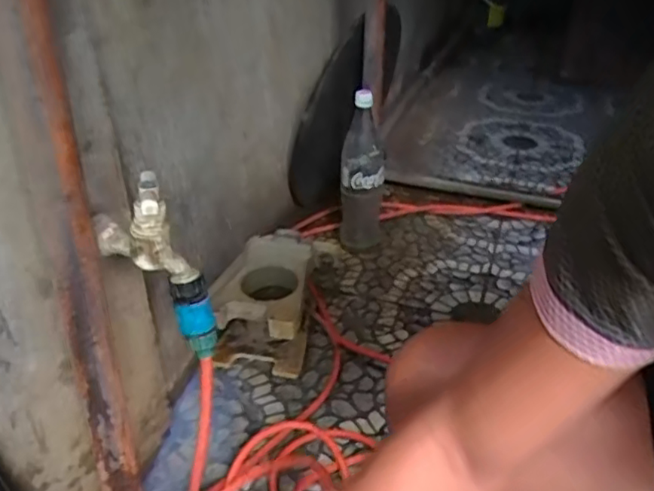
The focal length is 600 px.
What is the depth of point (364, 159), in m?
1.13
